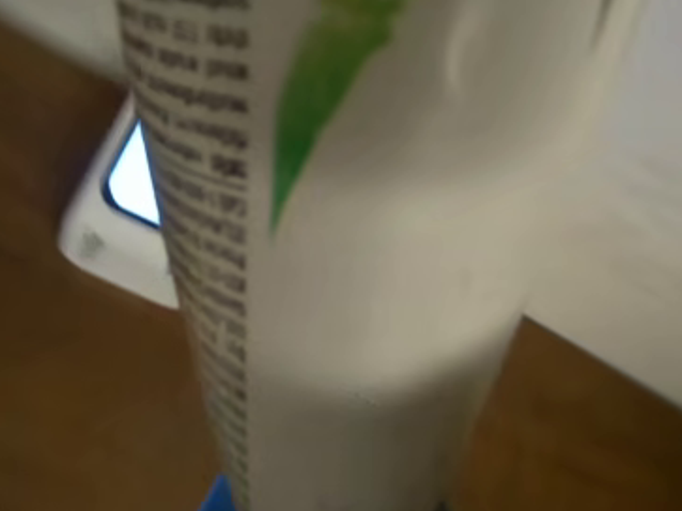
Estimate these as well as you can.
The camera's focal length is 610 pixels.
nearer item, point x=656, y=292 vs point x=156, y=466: point x=156, y=466
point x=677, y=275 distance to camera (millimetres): 434
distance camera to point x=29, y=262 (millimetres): 397
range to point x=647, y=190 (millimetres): 376
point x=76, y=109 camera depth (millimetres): 445
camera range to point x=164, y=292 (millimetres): 405
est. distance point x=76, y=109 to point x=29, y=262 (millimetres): 124
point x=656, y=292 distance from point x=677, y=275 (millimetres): 28
